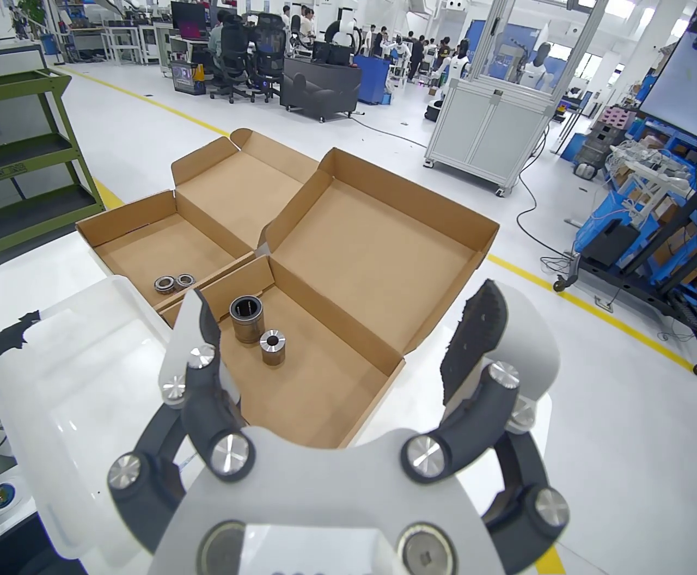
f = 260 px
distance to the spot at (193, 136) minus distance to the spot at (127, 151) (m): 0.42
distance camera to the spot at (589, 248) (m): 1.68
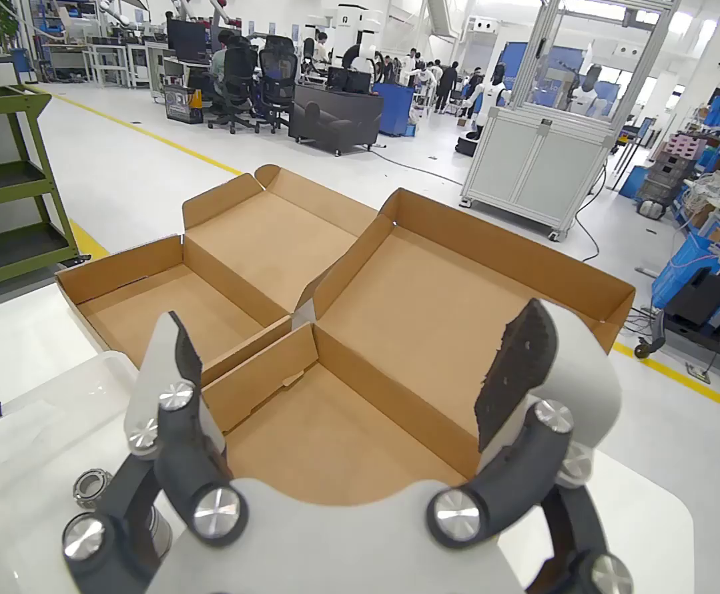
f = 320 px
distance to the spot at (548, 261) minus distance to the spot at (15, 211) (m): -0.92
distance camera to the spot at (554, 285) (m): 0.41
